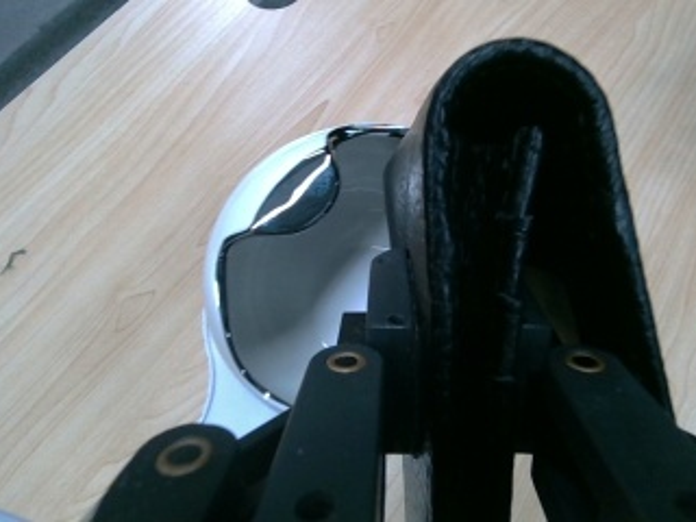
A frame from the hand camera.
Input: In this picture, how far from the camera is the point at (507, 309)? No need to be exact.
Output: 7 centimetres
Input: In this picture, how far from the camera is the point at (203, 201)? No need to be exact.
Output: 32 centimetres
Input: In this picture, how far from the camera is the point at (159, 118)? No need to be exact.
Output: 34 centimetres
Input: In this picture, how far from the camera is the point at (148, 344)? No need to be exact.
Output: 29 centimetres
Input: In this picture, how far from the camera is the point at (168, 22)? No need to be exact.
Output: 37 centimetres
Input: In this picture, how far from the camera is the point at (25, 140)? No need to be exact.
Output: 35 centimetres
